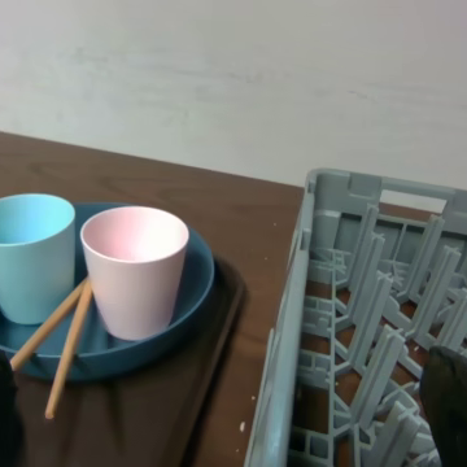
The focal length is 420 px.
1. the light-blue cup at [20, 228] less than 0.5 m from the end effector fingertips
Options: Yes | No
Yes
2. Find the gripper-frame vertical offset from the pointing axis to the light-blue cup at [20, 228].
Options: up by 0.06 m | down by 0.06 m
down by 0.06 m
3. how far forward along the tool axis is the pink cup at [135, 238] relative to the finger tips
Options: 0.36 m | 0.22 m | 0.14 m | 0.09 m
0.22 m
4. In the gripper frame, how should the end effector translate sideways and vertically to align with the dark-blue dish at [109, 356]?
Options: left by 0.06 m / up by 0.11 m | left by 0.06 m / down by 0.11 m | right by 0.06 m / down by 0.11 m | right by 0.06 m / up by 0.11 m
left by 0.06 m / down by 0.11 m
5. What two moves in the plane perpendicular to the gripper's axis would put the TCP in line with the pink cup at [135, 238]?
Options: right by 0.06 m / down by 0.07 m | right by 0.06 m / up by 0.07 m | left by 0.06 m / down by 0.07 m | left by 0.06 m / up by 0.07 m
left by 0.06 m / down by 0.07 m
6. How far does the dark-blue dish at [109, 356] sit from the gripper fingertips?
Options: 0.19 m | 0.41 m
0.19 m
